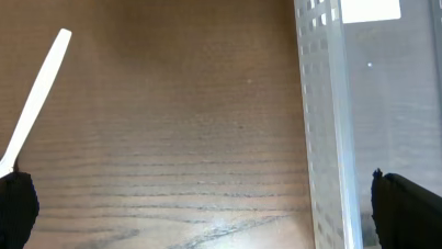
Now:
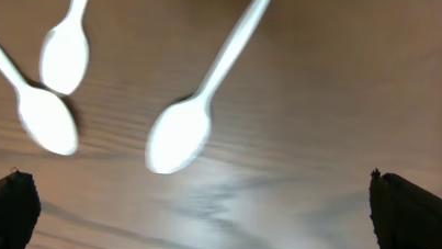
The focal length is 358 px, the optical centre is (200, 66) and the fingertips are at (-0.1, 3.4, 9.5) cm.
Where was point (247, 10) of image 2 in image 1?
[47, 57]
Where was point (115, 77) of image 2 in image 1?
out of view
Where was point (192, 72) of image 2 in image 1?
out of view
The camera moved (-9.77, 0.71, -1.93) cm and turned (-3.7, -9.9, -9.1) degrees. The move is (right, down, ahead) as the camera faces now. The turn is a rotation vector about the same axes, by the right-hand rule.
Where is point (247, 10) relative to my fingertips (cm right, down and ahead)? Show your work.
Match in image 1: (47, 57)
Lens distortion: small
Corrected for the turn = (47, 57) rotated by (3.7, 9.9, 9.1) degrees = (120, 17)
Disparity in x = 120 - 247 = -127 px
Pixels from centre = 120 - 200 = -80 px
Depth = (focal length * move right - pixels from centre * move ahead) / disparity = (358 * (-9.77) - (-80) * (-1.93)) / (-127) = (-3497.66 - 154.4) / (-127) = -3652.06 / (-127) = 28.8 cm
Right of the camera = (x - centre x) * depth / focal length = (247 - 200) * 28.8 / 358 = 3.8 cm
Down from the camera = (y - centre y) * depth / focal length = (10 - 66) * 28.8 / 358 = -4.5 cm
Offset = (right, down, depth) - fingertips = (3.8, -4.5, 28.8) - (-0.1, 3.4, 9.5) = (3.9, -7.9, 19.3) cm
Is that point where the fingertips would close? no
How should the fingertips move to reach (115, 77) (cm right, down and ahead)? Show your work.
Match in image 1: out of view, so can't triangulate
Estimated depth ~ 30.2 cm
Right of the camera = (x - centre x) * depth / focal length = (115 - 200) * 30.2 / 358 = -7.2 cm
Down from the camera = (y - centre y) * depth / focal length = (77 - 66) * 30.2 / 358 = 0.9 cm
Offset = (right, down, depth) - fingertips = (-7.2, 0.9, 30.2) - (-0.1, 3.4, 9.5) = (-7.1, -2.5, 20.7) cm
Is that point where the fingertips would close? no
